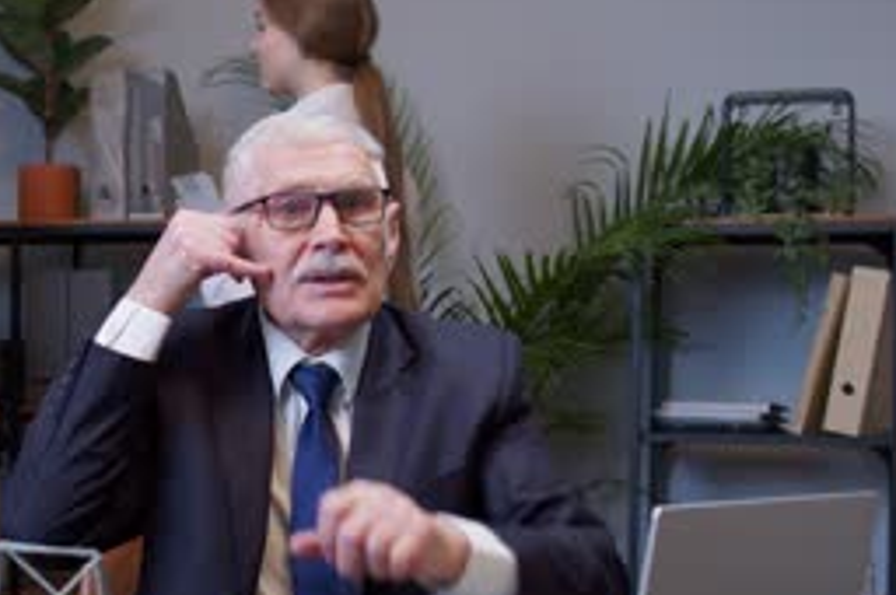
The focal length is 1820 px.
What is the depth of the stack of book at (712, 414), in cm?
405.5
